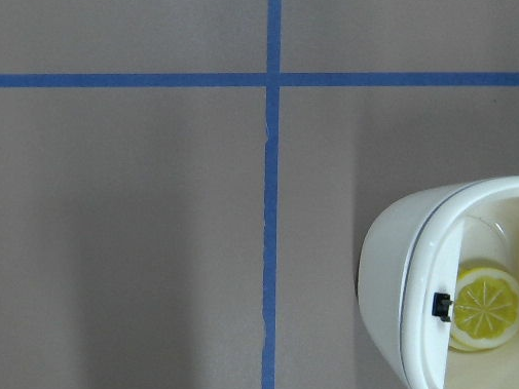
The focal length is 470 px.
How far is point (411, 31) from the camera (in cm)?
35.2
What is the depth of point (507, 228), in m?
0.35
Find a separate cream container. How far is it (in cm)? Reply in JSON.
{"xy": [391, 285], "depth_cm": 25.4}
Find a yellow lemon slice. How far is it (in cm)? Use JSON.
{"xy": [487, 307], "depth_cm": 34.3}
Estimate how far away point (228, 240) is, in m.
0.36
